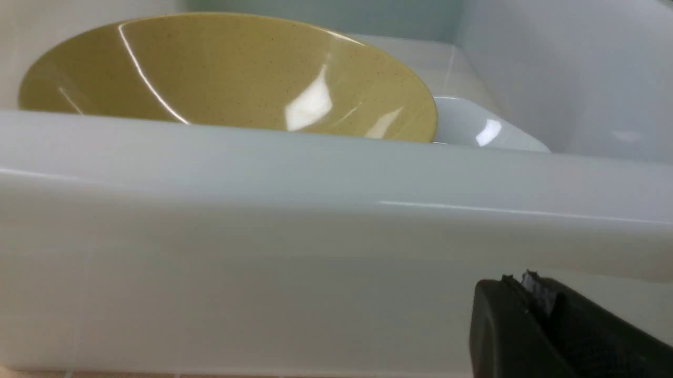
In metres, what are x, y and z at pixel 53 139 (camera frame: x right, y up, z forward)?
(-0.067, 0.013, 0.113)

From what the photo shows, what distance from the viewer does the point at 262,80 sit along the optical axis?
342 mm

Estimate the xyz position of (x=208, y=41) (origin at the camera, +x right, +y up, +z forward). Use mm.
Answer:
(-91, 108, 333)

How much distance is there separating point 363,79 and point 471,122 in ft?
0.38

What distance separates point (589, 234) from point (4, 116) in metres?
0.15

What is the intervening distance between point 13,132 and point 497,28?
473 millimetres

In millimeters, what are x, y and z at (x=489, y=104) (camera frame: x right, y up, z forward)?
(153, 92, 482)

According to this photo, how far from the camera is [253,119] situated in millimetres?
336

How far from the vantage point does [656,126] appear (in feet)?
0.89

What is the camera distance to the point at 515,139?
1.236 ft

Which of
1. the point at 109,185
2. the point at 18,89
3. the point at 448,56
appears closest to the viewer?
the point at 109,185

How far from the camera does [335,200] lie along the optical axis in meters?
0.11

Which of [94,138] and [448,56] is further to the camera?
[448,56]

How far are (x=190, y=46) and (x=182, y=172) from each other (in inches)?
9.60

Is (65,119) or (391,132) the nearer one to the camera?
(65,119)

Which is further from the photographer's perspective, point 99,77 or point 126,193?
point 99,77

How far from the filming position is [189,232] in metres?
0.12

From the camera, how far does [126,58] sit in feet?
0.97

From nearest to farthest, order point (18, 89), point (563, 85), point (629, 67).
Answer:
point (18, 89), point (629, 67), point (563, 85)

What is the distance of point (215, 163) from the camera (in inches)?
4.53

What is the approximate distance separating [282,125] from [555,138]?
0.21 m

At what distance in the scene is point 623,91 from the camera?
0.30 meters

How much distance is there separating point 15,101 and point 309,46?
0.19 metres
